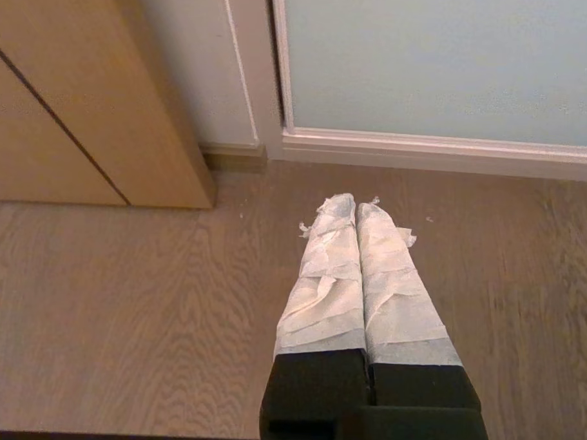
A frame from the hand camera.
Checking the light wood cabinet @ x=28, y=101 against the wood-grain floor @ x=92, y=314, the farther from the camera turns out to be the wood-grain floor.
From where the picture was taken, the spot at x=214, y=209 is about 83 centimetres away.
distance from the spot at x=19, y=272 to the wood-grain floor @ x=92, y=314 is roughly 17 centimetres
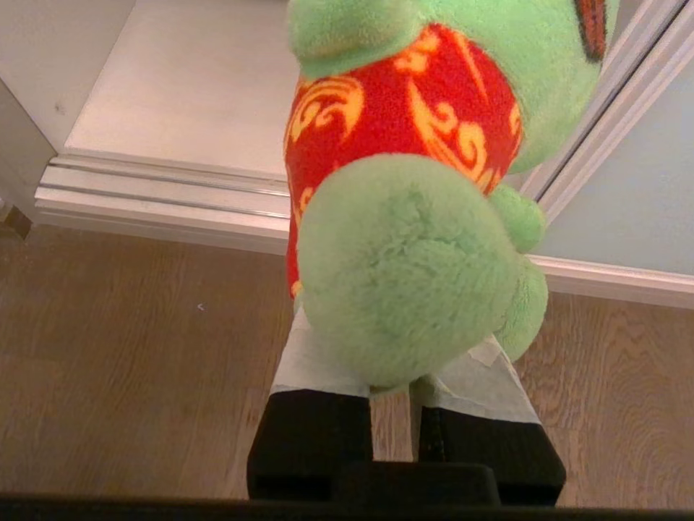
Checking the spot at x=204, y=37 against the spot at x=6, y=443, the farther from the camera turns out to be the spot at x=204, y=37.
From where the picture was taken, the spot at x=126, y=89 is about 84 centimetres away.
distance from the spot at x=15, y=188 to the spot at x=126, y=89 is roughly 26 centimetres
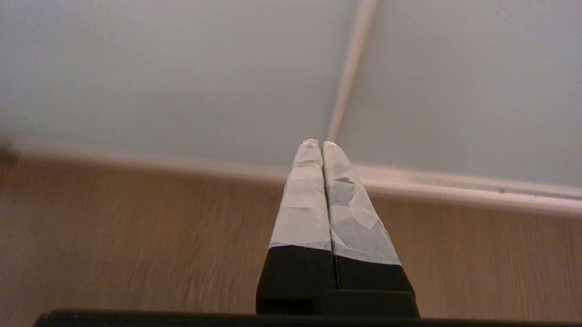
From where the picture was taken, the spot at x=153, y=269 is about 76 centimetres away.
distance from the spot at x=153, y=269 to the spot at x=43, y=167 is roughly 46 centimetres
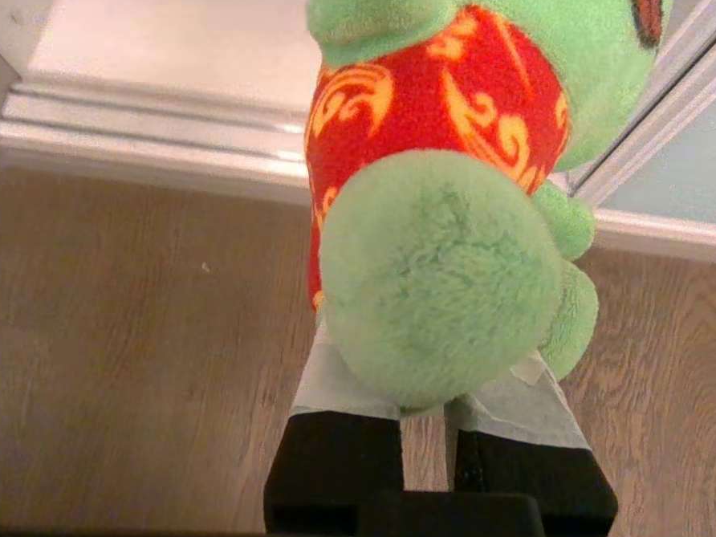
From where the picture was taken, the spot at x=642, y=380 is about 70 centimetres away.
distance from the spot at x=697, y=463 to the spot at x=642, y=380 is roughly 12 centimetres
